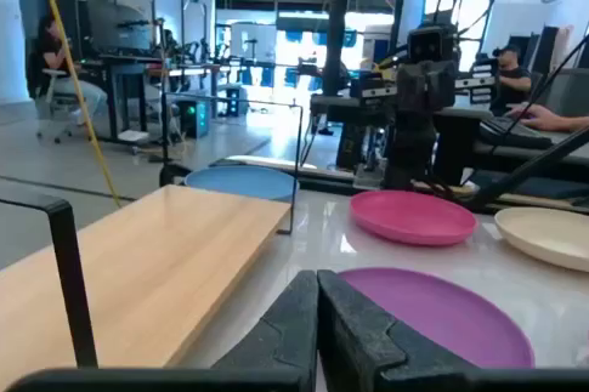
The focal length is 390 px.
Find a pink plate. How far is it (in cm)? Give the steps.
Pixel: (414, 219)
Endpoints: (351, 207), (474, 229)
Size in pixels = √((474 - 351)² + (229 - 207)²) = 125 px
Physical size ≈ 18.5 cm
Depth = focal length × physical size / size in pixels = 390 × 18.5 / 125 = 57.7 cm
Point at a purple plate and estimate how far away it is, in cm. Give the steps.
Pixel: (460, 321)
Endpoints: (370, 268), (534, 363)
Size in pixels = √((534 - 370)² + (363 - 268)²) = 190 px
Physical size ≈ 17.8 cm
Depth = focal length × physical size / size in pixels = 390 × 17.8 / 190 = 36.5 cm
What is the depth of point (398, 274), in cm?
44.7
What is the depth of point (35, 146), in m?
3.809
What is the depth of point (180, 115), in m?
4.327
